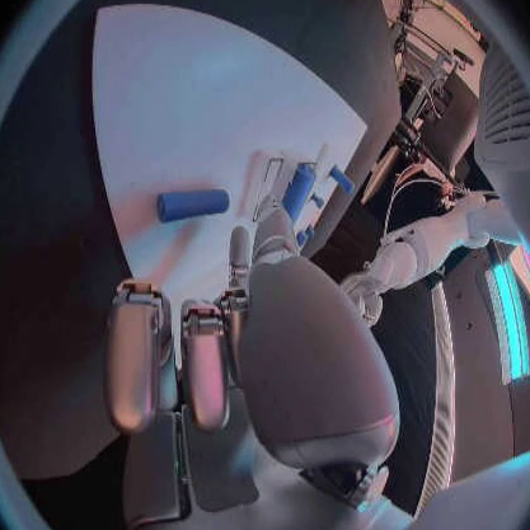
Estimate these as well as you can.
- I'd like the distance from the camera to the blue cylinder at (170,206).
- 85 mm
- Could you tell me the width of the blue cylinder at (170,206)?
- 13 mm
